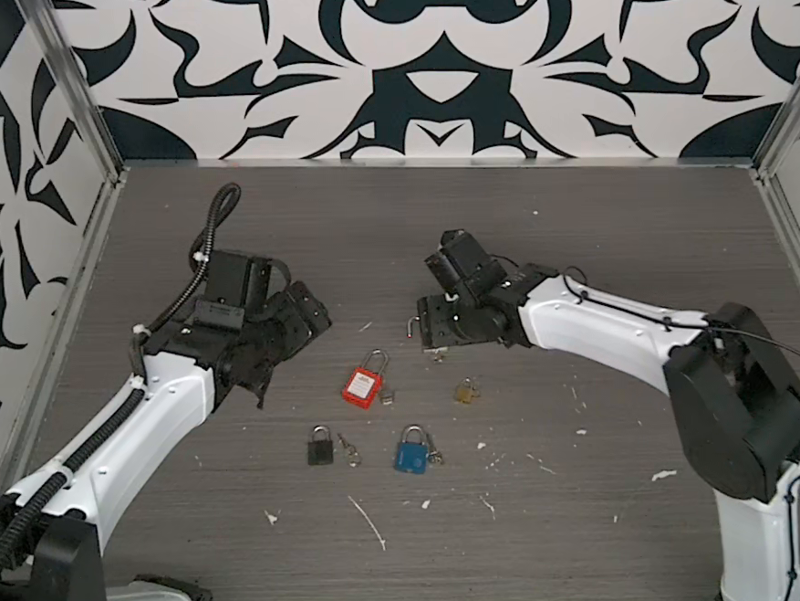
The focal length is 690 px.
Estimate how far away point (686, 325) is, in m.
0.567
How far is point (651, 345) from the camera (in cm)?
56.4
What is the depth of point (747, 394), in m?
0.553
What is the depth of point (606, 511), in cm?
85.9
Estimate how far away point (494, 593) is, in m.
0.803
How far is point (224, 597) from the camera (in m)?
0.796
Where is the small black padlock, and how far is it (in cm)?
(319, 448), 90.1 cm
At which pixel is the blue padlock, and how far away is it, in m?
(412, 453), 0.905 m
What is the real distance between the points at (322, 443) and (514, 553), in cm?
27.6
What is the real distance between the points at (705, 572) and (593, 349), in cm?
39.1
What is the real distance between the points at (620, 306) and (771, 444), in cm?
15.9
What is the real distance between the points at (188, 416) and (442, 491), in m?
0.416
